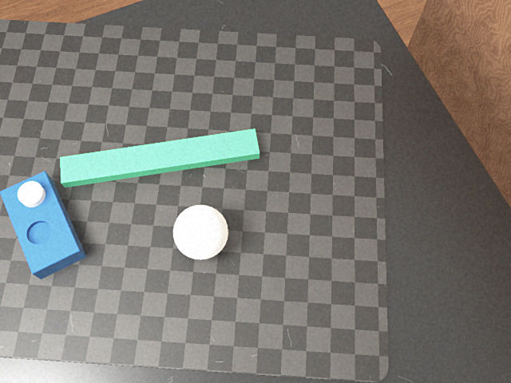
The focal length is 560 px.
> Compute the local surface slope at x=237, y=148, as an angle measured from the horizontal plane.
0°.
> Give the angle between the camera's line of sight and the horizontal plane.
68°.
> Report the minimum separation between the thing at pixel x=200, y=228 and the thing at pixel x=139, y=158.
4.2 centimetres.
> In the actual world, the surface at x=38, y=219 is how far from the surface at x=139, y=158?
8.8 centimetres.
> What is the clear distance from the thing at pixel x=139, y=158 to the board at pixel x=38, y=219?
0.6 centimetres.
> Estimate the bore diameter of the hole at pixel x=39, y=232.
1.8 centimetres.
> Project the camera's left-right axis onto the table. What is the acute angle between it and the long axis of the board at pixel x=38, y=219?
62°.
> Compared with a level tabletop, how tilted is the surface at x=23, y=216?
0°.
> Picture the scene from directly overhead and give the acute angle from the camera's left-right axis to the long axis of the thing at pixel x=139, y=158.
9°.
